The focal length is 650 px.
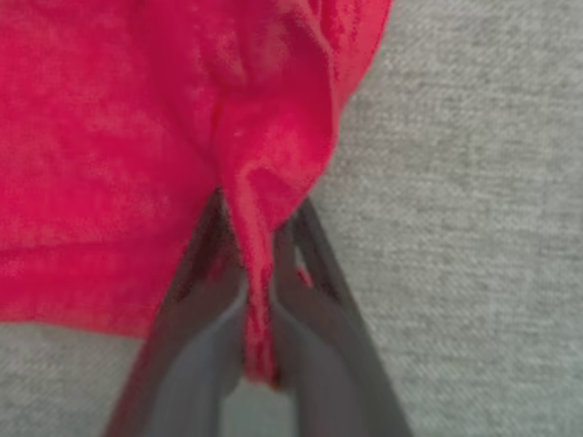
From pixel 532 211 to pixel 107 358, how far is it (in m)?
0.070

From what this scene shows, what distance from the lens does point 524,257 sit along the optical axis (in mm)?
104

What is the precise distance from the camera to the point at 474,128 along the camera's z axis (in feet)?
0.333

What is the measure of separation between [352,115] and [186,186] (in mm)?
28

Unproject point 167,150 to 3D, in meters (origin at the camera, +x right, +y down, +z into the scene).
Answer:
(-0.019, -0.010, 0.098)

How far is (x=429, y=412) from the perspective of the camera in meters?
0.107

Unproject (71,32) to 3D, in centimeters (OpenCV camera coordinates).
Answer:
(-3.4, -2.8, 9.4)

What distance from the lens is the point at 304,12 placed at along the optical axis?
0.276 ft

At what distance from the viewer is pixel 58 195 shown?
0.320ft

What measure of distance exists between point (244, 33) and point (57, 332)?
56mm

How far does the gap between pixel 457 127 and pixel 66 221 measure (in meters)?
0.062

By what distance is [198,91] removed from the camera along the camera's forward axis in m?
0.092

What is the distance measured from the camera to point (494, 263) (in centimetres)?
10.4

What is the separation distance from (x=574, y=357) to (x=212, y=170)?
63 mm

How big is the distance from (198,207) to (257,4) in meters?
0.032

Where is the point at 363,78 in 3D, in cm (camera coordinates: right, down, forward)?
(1.1, -2.2, 9.9)

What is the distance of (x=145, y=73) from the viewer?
0.315 feet

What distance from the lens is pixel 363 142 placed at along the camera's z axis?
0.101 meters
